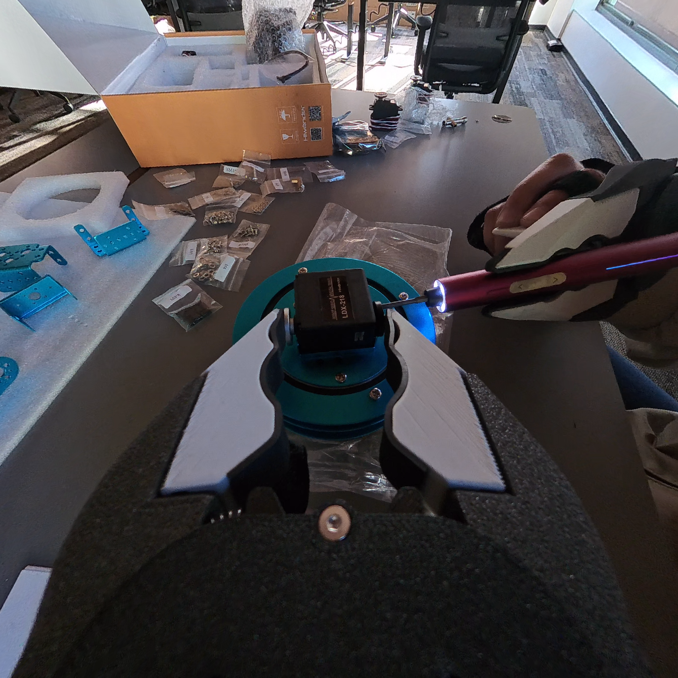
camera range gap the point at <668, 433> over the screwdriver at <543, 284> - 17.1 cm
nearer item, the black servo block at <332, 308> vs the office chair at <473, 47> - the black servo block
distance camera to the open orange box at <227, 117> - 38.0 cm
far object the point at <55, 494> vs the point at <284, 360> - the point at <55, 494>
